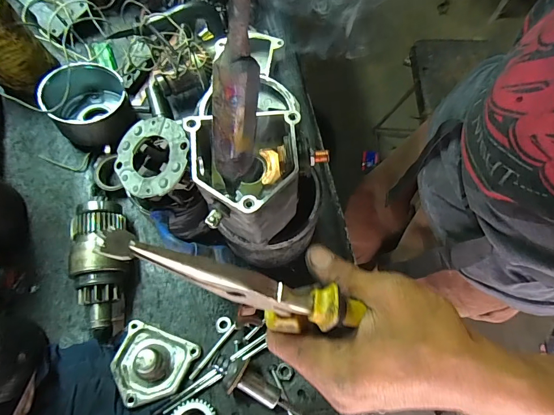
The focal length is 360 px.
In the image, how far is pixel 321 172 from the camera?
482 millimetres

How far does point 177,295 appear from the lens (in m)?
0.426

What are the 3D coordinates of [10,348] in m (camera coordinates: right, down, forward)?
(-0.238, 0.127, 0.345)

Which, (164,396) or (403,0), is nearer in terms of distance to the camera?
(164,396)

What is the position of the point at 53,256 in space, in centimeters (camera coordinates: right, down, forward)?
(-25.3, 5.7, 43.3)

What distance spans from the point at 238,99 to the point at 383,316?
145 mm

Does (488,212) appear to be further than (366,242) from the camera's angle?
No

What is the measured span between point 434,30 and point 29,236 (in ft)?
6.174

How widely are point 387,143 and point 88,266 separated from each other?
1.274 metres

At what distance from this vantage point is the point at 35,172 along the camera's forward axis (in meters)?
0.468

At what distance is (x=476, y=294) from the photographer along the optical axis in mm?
447

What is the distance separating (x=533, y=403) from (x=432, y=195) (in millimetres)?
297

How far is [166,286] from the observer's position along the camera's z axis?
0.430m

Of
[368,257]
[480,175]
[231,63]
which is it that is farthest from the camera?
[368,257]

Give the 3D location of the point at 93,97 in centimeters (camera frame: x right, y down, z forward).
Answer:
(-24.2, -14.6, 49.9)

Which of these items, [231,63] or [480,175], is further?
[480,175]

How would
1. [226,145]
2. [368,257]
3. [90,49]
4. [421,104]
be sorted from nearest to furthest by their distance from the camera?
[226,145], [90,49], [421,104], [368,257]

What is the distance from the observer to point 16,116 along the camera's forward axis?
1.630 feet

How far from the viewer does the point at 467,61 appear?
94.9 cm

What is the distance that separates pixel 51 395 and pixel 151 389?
9.8cm

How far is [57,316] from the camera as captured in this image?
16.42 inches

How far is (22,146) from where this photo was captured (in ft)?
1.580

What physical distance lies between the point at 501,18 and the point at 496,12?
4.0 cm
